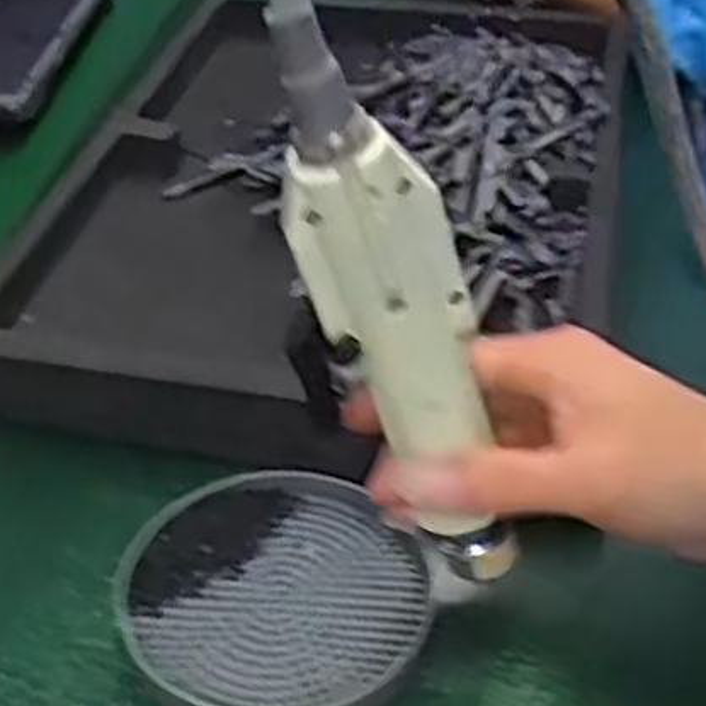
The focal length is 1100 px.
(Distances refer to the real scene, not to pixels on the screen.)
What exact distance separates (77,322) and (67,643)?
0.160m

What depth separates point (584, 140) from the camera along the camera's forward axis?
616 mm

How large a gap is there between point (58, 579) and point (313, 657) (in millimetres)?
114

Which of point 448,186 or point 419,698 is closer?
point 419,698

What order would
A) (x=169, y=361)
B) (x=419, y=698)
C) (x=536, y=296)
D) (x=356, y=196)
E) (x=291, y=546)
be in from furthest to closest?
(x=536, y=296) > (x=169, y=361) > (x=291, y=546) > (x=419, y=698) > (x=356, y=196)

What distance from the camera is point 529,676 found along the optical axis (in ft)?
1.285

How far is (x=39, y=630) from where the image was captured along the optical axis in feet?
1.348

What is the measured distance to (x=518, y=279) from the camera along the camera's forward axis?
0.537 meters

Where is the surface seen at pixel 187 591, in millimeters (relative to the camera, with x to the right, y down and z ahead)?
(-63, 90, 411)

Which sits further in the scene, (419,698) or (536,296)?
(536,296)

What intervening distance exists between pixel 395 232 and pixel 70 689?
0.210 metres

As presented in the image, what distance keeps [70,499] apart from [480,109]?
31.5cm

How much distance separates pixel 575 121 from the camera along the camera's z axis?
63.3 centimetres

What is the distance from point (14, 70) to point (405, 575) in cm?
52.5

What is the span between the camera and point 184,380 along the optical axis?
464 millimetres

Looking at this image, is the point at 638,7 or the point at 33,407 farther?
the point at 638,7

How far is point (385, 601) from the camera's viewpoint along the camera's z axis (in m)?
0.406

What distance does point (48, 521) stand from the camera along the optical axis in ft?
1.497

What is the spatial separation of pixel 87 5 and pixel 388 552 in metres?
0.559

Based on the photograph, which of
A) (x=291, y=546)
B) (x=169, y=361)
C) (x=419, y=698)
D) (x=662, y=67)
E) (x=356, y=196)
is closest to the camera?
(x=356, y=196)

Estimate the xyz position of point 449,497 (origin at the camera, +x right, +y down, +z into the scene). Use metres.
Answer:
(0.030, 0.045, 0.342)

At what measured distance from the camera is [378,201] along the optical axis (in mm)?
294

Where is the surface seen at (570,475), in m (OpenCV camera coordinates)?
(0.065, 0.037, 0.331)
